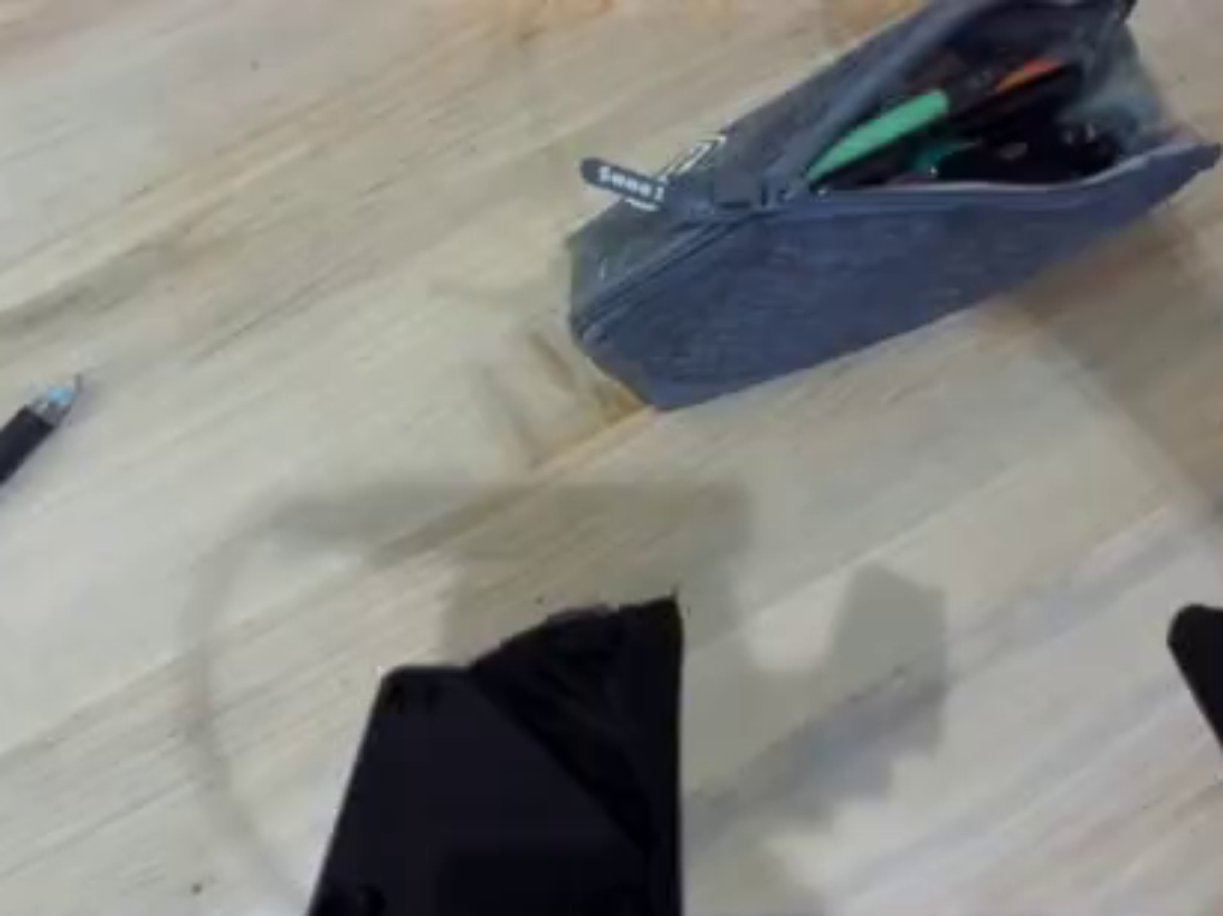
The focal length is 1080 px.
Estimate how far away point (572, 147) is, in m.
0.415
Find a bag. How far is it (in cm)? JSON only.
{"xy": [766, 263], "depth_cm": 35.1}
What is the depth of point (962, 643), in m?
0.431
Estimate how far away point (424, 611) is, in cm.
40.1
